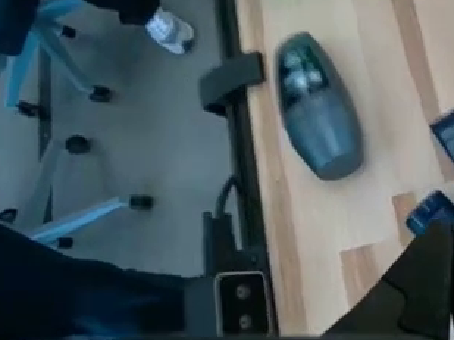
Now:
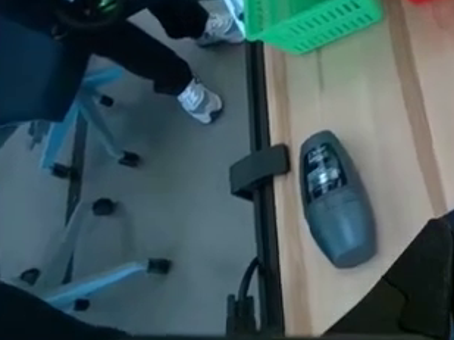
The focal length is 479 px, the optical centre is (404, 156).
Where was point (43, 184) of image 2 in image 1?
[9, 123]
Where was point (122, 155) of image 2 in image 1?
[92, 90]
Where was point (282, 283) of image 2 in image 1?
[263, 204]
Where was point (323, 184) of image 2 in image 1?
[302, 88]
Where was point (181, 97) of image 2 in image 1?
[149, 27]
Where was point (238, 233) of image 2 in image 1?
[220, 166]
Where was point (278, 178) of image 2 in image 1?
[252, 89]
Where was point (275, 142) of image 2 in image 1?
[247, 49]
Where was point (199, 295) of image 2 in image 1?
[184, 229]
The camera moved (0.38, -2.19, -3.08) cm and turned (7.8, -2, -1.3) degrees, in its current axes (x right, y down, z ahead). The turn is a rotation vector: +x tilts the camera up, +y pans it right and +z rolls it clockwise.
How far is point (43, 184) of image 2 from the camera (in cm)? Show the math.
Same point in image 1: (9, 123)
Lens distortion: too large to triangulate
Estimated depth ~ 188.8 cm
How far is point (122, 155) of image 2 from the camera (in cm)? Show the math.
Same point in image 1: (92, 90)
Lens distortion: small
Corrected for the turn = (92, 90) rotated by (-7.8, 2, 1.3) degrees = (119, 150)
Shift in y = 150 - 155 = -5 px, too small to triangulate
Estimated depth ~ 169.6 cm
